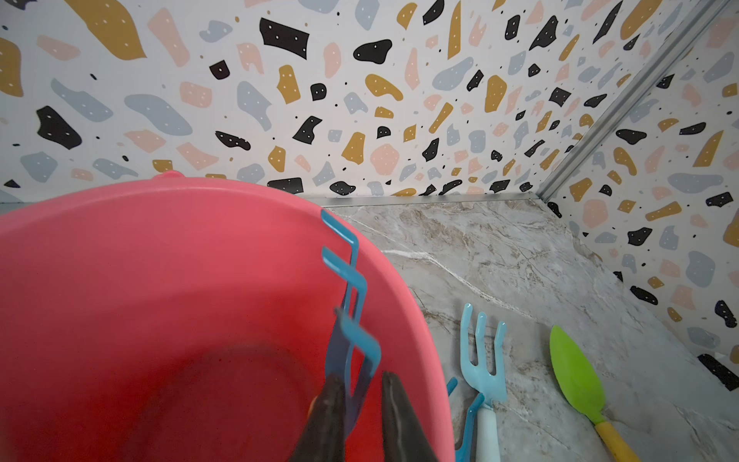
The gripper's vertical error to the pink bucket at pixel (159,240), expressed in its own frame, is 2 cm up.
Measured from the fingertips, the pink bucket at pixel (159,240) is 14 cm away.
